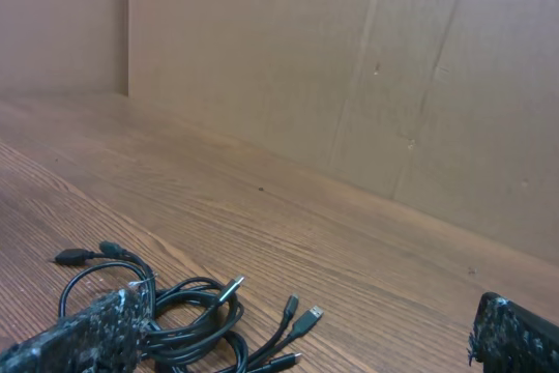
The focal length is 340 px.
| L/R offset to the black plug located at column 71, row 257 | 10.0 in left |
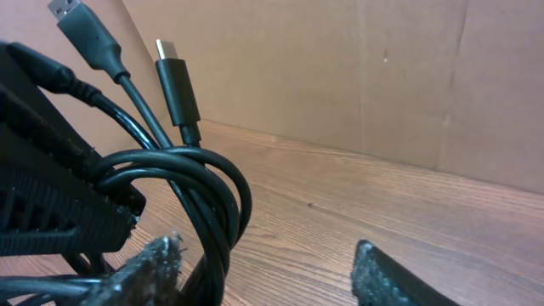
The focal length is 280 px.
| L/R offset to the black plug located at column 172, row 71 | 1.3 in left |
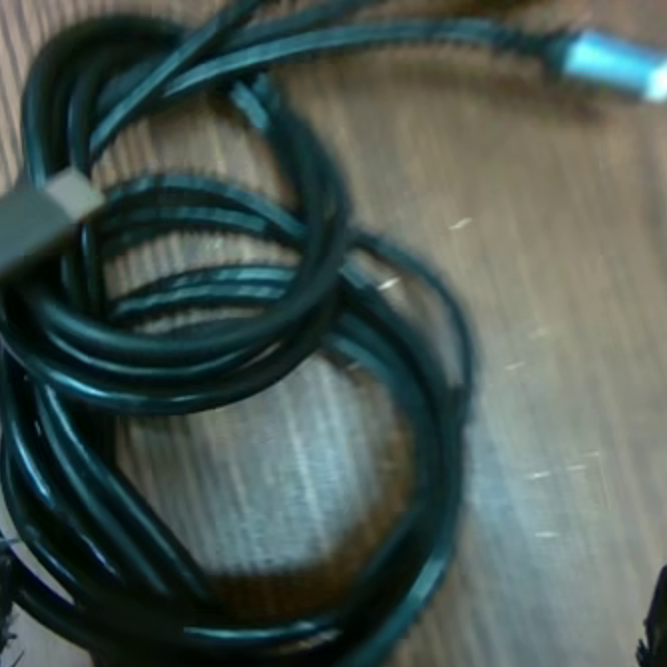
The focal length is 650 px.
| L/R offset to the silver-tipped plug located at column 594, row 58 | 2.3 in right |
